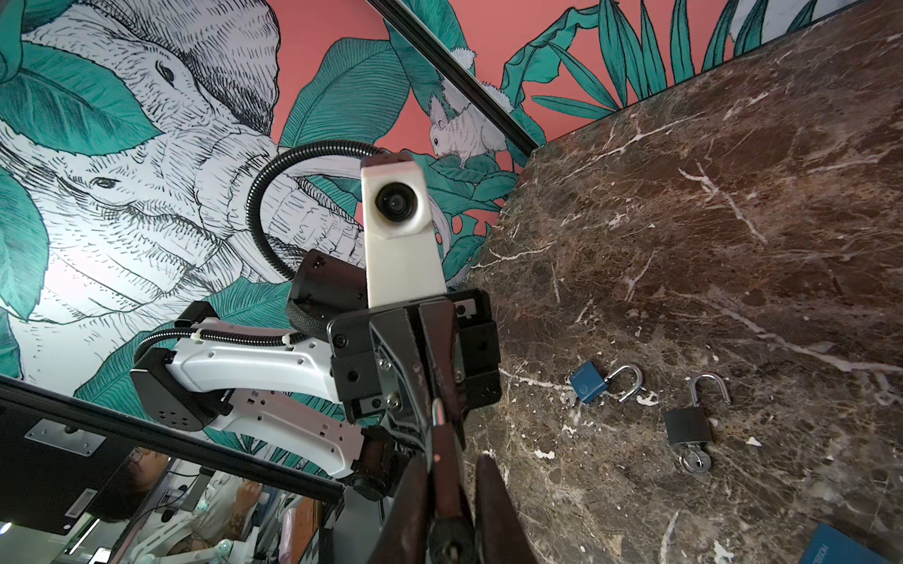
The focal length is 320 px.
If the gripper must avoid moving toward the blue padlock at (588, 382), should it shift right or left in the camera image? left
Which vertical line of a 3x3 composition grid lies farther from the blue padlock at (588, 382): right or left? left
